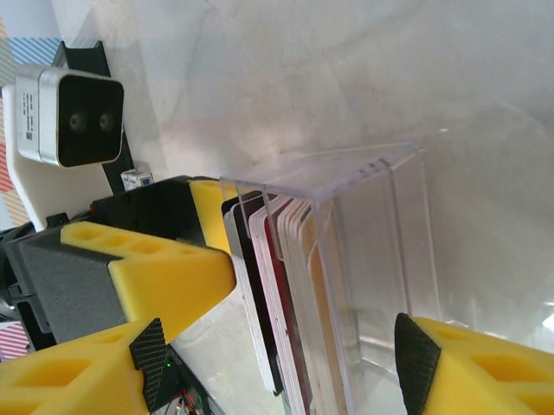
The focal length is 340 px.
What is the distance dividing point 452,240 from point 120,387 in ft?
0.386

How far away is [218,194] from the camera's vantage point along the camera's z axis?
204 mm

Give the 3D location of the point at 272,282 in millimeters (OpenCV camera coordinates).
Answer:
(0, 27, 127)

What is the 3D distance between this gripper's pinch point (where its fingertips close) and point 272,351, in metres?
0.054

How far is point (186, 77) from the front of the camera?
0.855ft

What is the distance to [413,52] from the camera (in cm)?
12.0

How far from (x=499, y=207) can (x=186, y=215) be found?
167 mm

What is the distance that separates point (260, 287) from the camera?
0.452 feet

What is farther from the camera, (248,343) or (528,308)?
(248,343)

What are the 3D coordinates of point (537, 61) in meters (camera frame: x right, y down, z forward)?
(0.073, -0.041, 0.094)

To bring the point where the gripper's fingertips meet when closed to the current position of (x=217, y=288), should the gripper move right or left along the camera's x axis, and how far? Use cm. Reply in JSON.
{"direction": "left", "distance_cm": 2.1}

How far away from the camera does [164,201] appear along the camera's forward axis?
218 mm

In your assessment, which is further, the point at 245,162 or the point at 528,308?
the point at 245,162

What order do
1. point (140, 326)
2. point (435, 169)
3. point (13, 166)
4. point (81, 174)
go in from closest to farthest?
point (140, 326) < point (435, 169) < point (13, 166) < point (81, 174)

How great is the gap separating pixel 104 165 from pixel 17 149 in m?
0.292

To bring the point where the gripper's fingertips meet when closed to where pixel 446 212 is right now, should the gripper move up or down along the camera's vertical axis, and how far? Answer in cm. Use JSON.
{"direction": "up", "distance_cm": 3.4}

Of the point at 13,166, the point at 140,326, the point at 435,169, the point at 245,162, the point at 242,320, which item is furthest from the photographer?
the point at 242,320

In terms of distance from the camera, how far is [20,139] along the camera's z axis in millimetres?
153

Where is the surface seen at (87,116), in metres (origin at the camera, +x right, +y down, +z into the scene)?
(-0.087, -0.044, 0.159)

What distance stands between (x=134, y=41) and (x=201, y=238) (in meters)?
0.227

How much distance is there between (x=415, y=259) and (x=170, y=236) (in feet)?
0.488

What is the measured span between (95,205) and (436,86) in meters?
0.163

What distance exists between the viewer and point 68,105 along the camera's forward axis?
0.487 ft

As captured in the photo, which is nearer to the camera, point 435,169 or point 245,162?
point 435,169

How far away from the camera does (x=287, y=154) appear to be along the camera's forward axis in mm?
191

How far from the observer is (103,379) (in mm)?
64

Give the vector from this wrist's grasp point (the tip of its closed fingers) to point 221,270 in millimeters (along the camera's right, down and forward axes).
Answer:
(-20, -13, 28)
